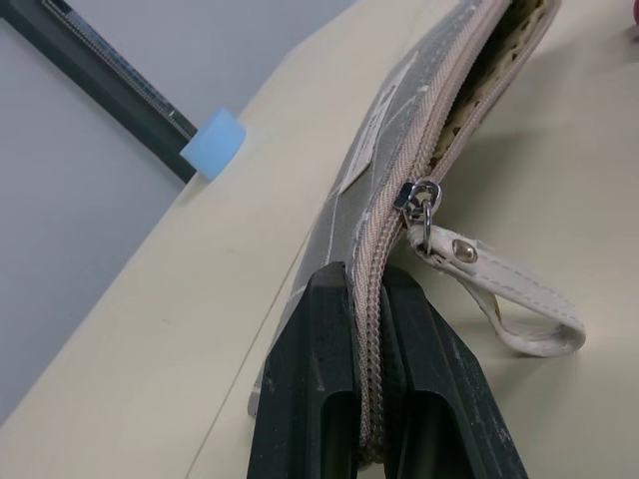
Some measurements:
Question: Need the closer of the surface at [76, 49] and the surface at [234, 253] to the camera.
Answer: surface at [234, 253]

Question: Compute the depth difference, the surface at [531, 163] minus the surface at [411, 168]. Measure in cm. A rough figure will do. Digits only.
Answer: 8

Question: What is the distance between the camera and the surface at [433, 107]? Measure in cm. A rough figure will do. Digits only.
Answer: 9

Question: In the actual world, the surface at [76, 49] is how far from the surface at [463, 279]? Measure in cm. A rough figure will do. Digits only.
Answer: 86

